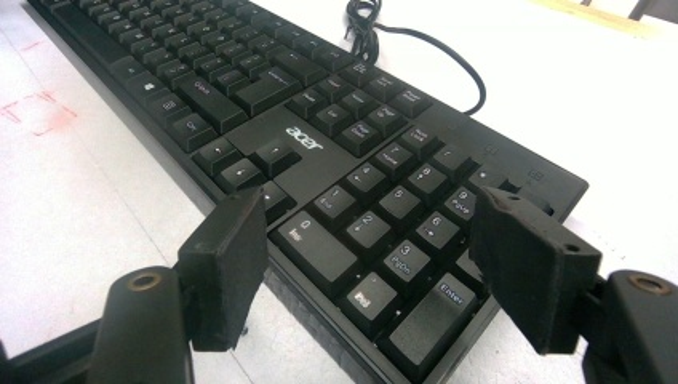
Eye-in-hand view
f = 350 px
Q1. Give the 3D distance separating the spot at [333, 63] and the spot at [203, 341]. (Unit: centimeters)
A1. Around 17.9 cm.

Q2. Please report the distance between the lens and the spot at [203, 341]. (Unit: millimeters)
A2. Around 71 mm.

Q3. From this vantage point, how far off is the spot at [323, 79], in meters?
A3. Around 0.207 m.

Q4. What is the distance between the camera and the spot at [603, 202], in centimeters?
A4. Around 17.4 cm.

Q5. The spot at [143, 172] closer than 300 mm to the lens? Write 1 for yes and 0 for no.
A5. 1

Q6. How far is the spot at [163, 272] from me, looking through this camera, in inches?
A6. Around 2.6 in.

